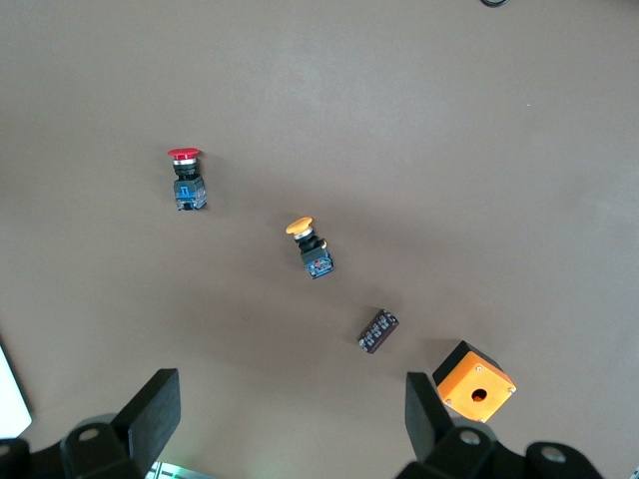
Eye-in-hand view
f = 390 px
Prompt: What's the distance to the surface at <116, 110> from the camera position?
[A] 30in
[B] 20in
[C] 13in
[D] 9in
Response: B

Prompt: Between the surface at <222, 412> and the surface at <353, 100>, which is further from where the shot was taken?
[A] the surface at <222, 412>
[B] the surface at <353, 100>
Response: A

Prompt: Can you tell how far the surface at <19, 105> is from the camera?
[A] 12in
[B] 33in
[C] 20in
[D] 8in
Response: C

